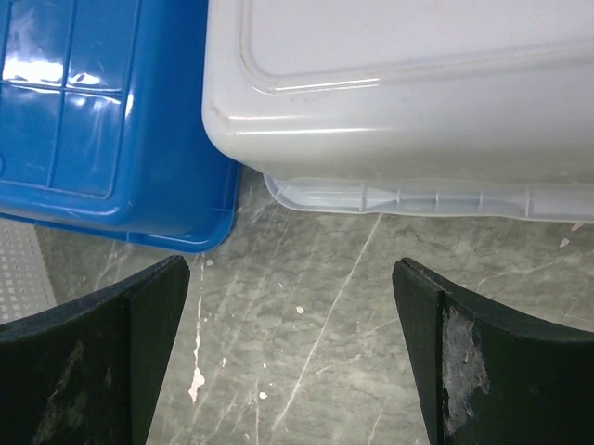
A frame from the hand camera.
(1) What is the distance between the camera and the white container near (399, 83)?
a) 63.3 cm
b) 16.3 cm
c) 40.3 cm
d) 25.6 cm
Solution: b
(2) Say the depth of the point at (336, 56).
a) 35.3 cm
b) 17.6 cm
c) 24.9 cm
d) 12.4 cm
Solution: b
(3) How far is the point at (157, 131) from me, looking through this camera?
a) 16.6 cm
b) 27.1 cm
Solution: b
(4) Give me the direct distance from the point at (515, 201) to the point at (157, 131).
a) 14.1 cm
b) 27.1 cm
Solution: b
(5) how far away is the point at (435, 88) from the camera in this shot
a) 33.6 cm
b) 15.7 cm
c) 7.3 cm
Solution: b
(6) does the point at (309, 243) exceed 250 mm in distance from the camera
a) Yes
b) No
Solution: a
